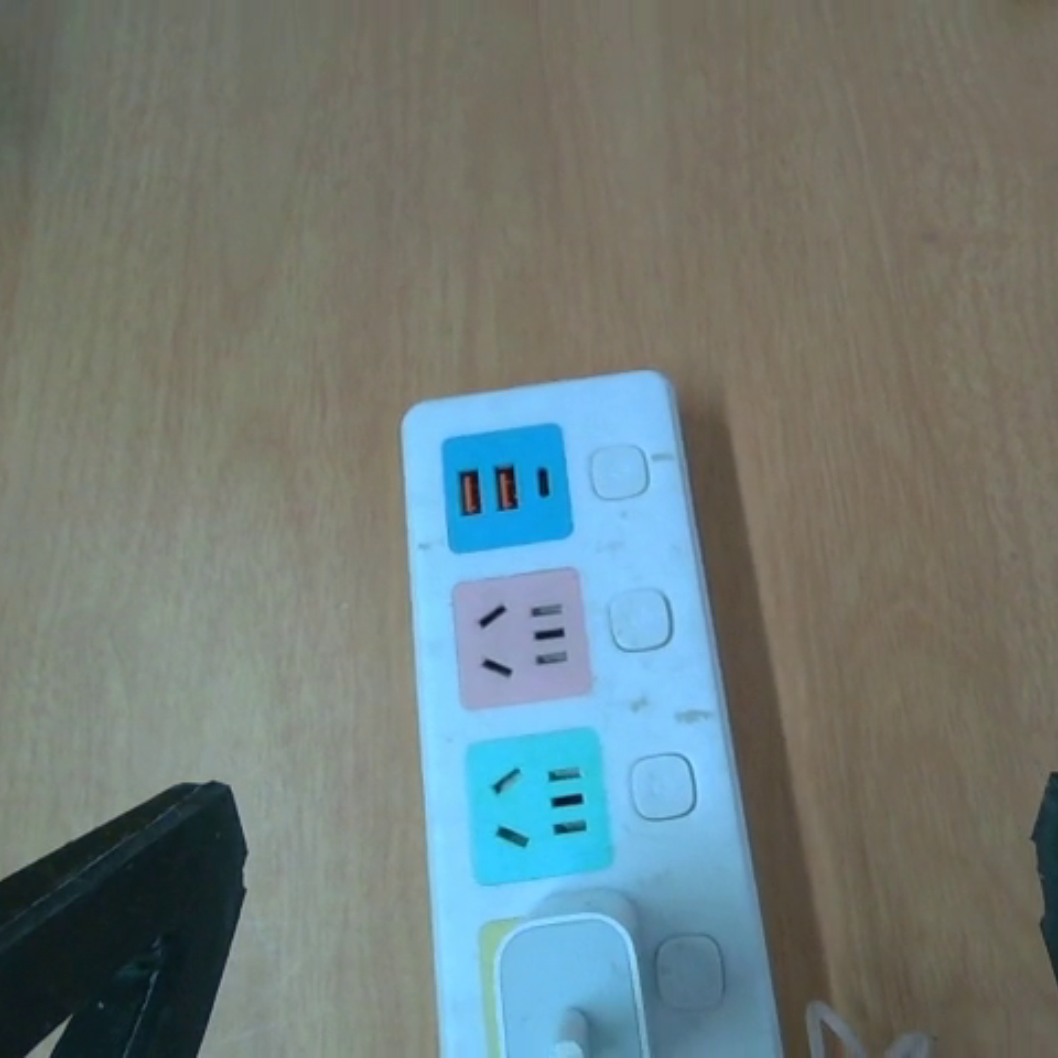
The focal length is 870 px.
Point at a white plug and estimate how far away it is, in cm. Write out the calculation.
Position in the image: (571, 970)
Edge pixels: (497, 974), (640, 974)
Size in the image = 640 - 497 = 143 px
True size ~ 2.7 cm
Depth = focal length * true size / size in the image = 870 * 2.7 / 143 = 16.4 cm
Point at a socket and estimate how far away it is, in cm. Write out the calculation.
Position in the image: (693, 704)
Edge pixels: (422, 736), (725, 713)
Size in the image = sqrt((725 - 422)**2 + (736 - 713)**2) = 304 px
True size ~ 7.7 cm
Depth = focal length * true size / size in the image = 870 * 7.7 / 304 = 22.0 cm
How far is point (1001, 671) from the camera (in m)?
0.248
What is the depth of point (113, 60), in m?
0.328
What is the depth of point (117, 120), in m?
0.318
